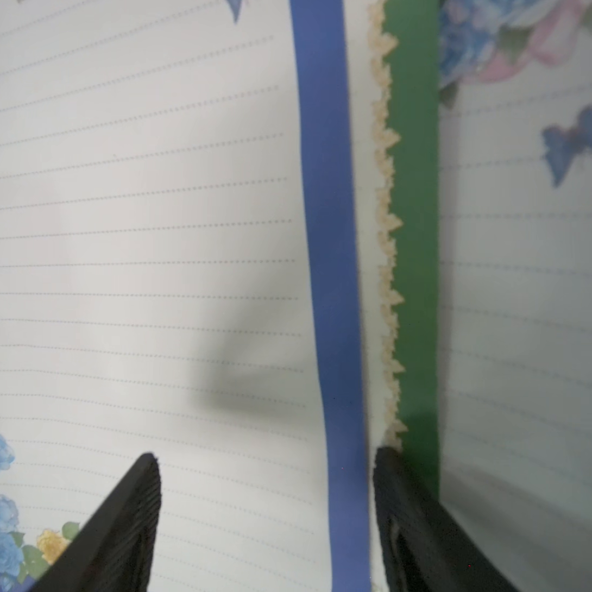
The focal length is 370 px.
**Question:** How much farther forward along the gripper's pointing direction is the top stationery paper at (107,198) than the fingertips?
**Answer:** 39 mm

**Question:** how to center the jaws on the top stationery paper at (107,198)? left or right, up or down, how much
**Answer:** left by 46 mm, up by 57 mm

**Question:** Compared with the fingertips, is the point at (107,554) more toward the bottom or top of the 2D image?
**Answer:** bottom

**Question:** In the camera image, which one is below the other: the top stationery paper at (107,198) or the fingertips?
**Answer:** the fingertips

